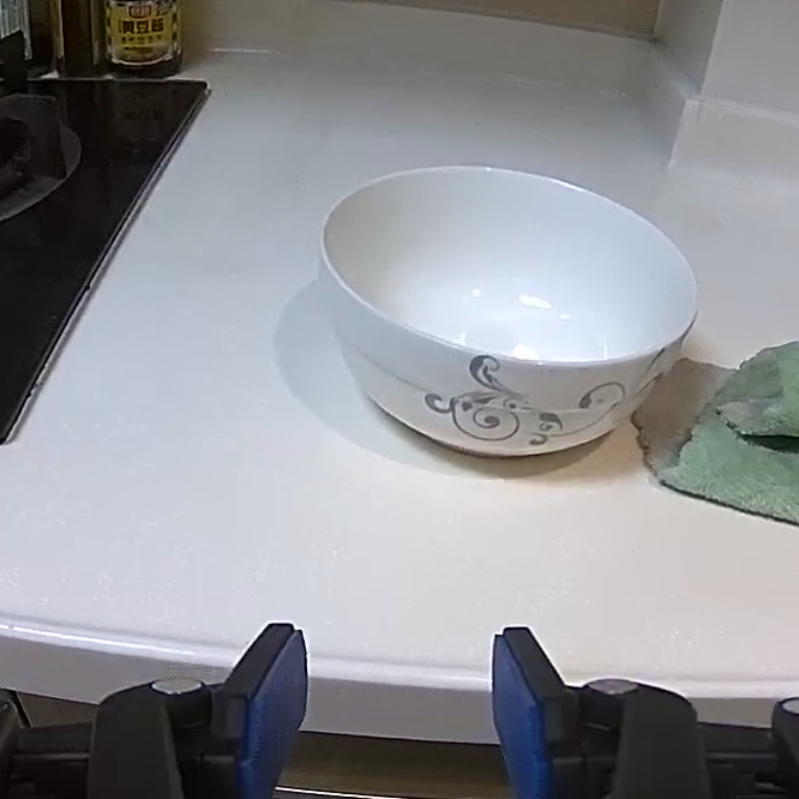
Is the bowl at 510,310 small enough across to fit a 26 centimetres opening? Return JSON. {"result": true}
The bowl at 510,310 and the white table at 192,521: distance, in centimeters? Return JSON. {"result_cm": 18.8}
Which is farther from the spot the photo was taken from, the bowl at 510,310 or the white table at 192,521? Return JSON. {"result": "bowl"}
